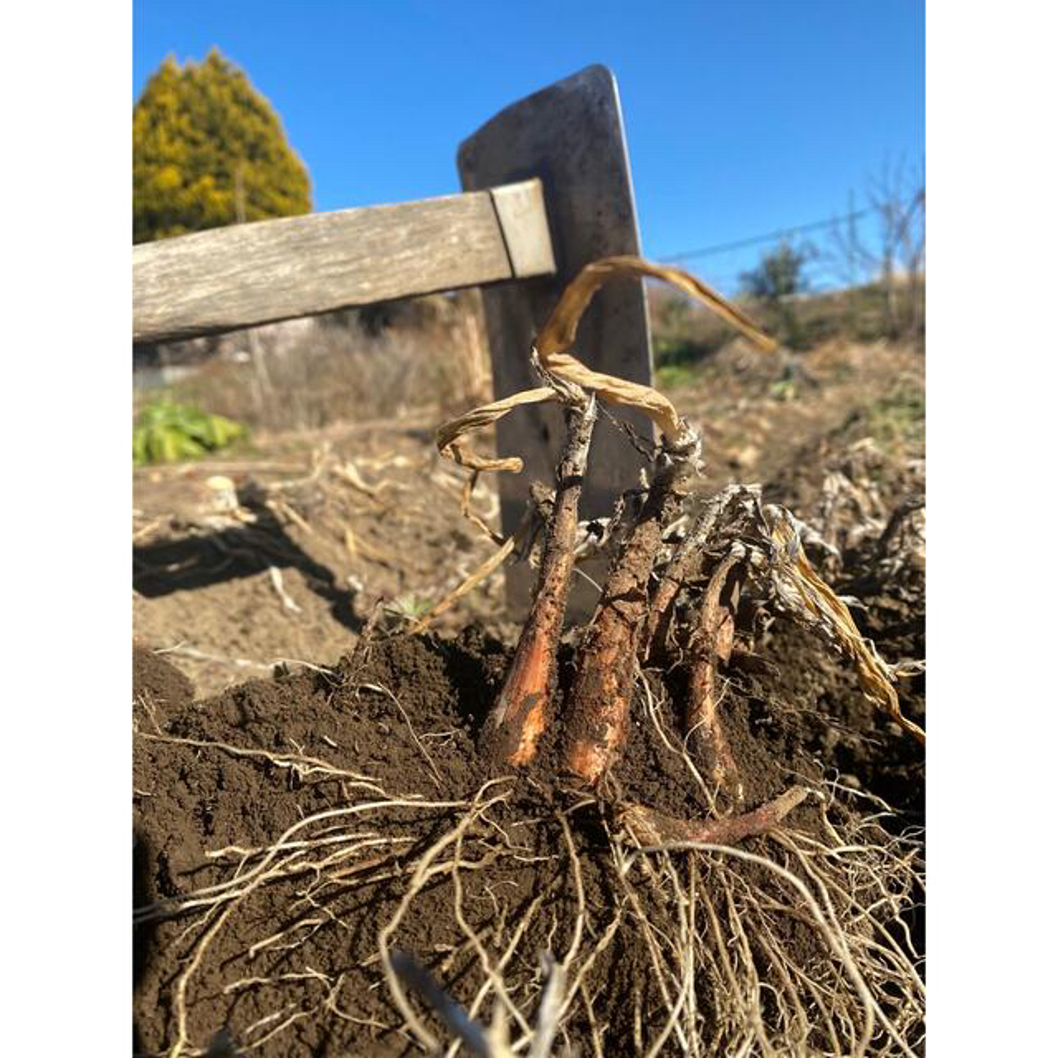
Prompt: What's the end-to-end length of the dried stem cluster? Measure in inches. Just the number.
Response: 6.7

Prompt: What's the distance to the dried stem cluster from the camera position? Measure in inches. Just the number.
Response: 15.4

